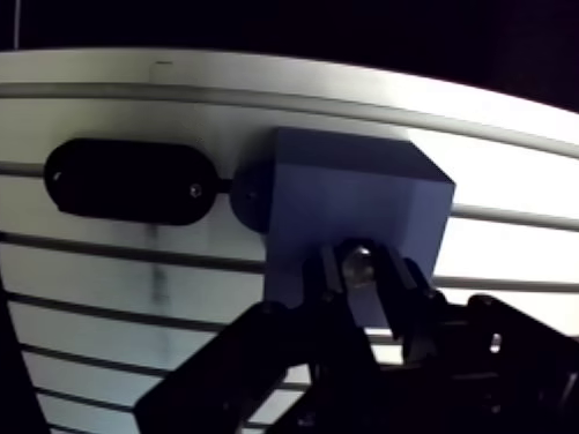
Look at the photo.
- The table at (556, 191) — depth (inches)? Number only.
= 9.8
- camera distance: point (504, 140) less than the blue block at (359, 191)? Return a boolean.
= false
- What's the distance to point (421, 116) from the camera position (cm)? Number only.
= 23.5
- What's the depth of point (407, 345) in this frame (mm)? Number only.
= 141
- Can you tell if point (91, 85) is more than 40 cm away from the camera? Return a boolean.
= false
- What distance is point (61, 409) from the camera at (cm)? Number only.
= 32.5
